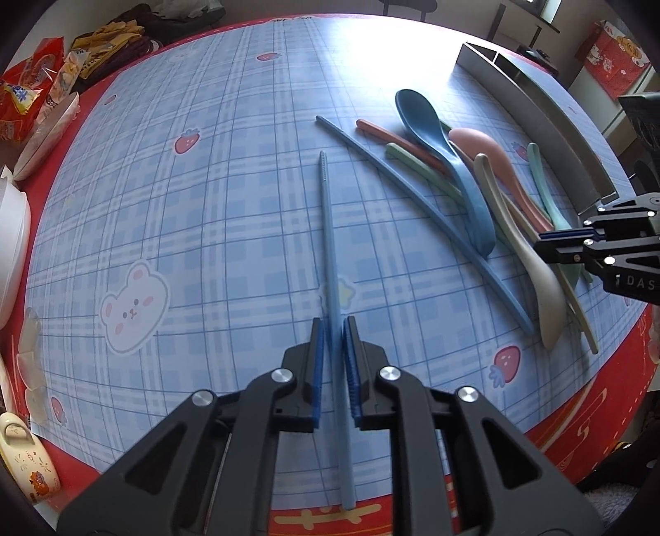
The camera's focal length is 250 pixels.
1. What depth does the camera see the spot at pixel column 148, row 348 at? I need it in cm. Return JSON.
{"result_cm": 12}
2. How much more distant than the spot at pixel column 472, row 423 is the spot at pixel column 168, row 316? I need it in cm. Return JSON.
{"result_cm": 8}
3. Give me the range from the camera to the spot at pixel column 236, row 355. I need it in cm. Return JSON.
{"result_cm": 12}
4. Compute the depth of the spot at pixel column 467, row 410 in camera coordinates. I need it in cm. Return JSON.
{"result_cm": 6}
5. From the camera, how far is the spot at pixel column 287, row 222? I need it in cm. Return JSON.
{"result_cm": 15}
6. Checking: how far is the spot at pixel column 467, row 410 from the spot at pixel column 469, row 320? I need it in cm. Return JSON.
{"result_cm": 9}
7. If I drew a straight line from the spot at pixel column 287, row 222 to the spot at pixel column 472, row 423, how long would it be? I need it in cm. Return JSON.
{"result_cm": 14}
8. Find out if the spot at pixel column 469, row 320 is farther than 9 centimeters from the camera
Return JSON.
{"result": true}
